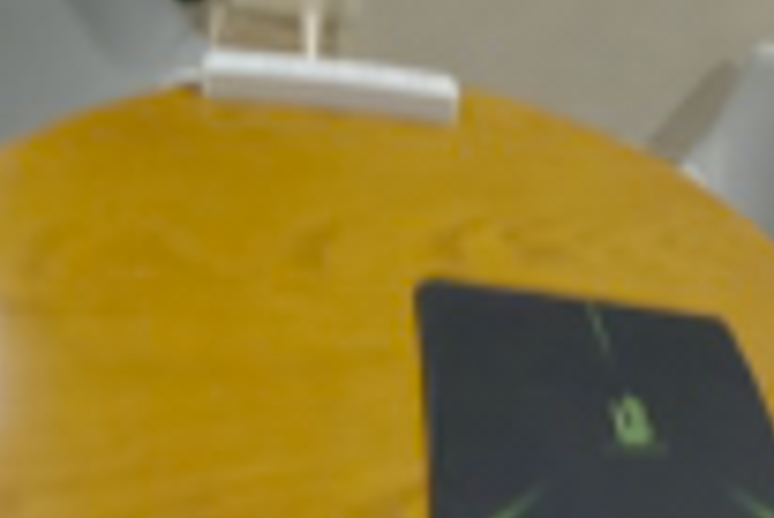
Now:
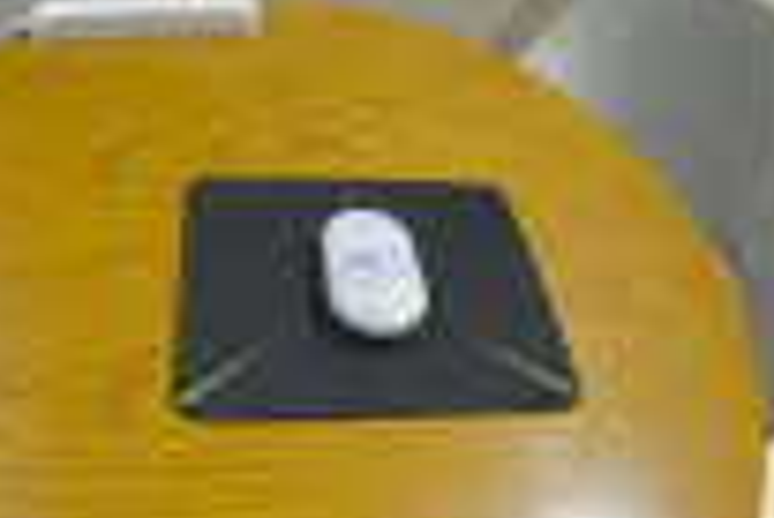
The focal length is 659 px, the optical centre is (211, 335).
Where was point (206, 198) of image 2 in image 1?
[440, 304]
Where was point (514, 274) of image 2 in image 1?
[753, 417]
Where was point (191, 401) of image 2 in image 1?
out of view
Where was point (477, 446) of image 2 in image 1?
out of view
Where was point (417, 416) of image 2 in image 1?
out of view
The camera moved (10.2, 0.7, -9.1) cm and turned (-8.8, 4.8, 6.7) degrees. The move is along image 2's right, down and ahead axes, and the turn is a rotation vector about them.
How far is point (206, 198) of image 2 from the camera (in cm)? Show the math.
Match in image 1: (440, 304)
Lens distortion: too large to triangulate
Estimated depth ≈ 46.6 cm
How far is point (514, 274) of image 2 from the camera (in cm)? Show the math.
Match in image 1: (753, 417)
Lens distortion: too large to triangulate
Estimated depth ≈ 41.8 cm
